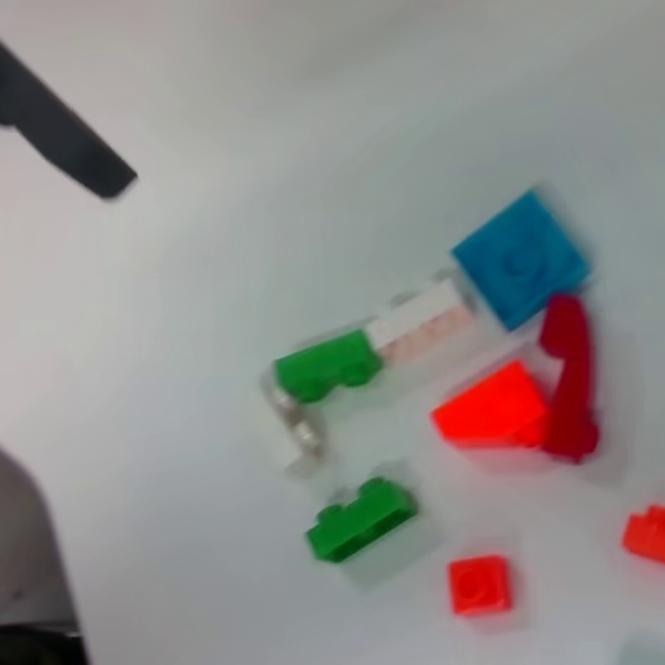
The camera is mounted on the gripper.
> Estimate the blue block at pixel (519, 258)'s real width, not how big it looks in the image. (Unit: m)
roughly 0.030 m
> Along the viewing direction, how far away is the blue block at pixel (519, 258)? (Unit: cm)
roughly 31.3 cm
